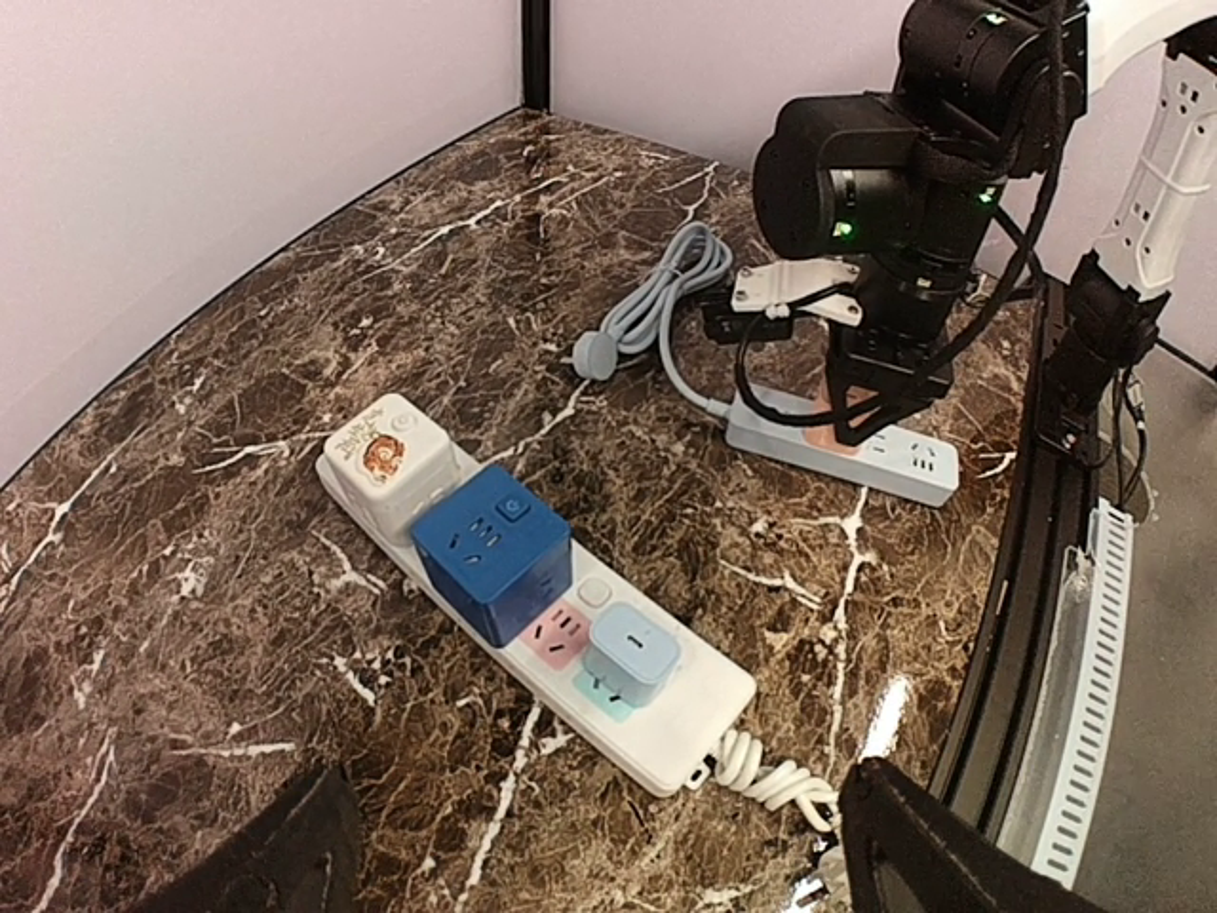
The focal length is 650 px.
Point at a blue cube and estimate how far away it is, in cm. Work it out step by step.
Position in the image: (491, 543)
Edge pixels: (448, 498), (547, 606)
Size in the image = sqrt((547 - 448)**2 + (606 - 498)**2) = 147 px
True size ~ 7.6 cm
Distance from the camera = focal length * true size / size in the image = 650 * 7.6 / 147 = 33.6 cm
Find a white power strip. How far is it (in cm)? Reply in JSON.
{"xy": [660, 740], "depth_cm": 30.5}
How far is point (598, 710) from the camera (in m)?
0.32
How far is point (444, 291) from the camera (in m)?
0.56
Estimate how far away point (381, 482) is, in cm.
32.6
